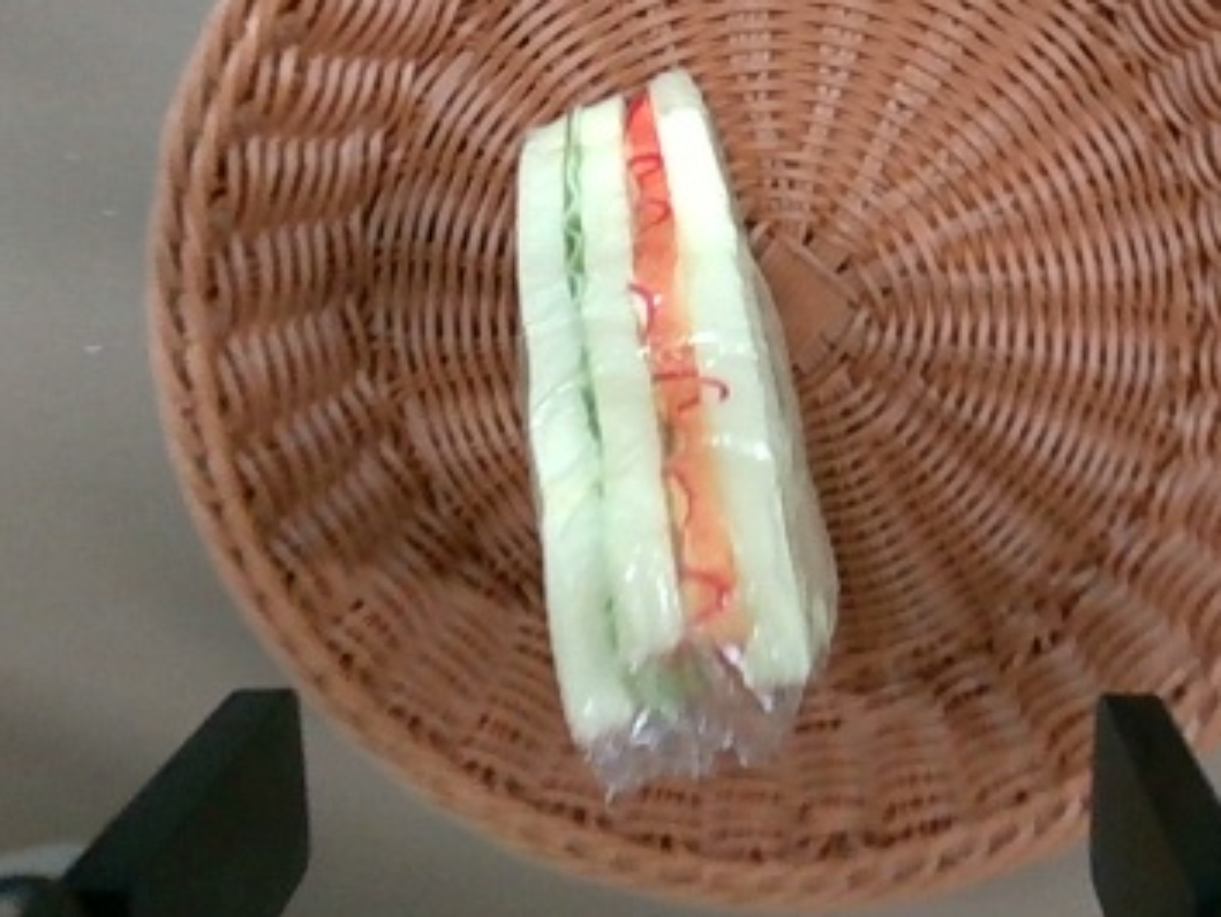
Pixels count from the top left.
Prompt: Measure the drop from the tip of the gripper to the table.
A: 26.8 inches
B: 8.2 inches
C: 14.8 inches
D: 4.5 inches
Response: B

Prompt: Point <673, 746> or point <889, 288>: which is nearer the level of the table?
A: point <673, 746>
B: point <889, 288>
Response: B

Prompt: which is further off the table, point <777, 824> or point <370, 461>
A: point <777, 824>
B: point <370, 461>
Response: A

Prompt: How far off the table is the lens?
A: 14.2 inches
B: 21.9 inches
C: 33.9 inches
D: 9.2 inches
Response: A

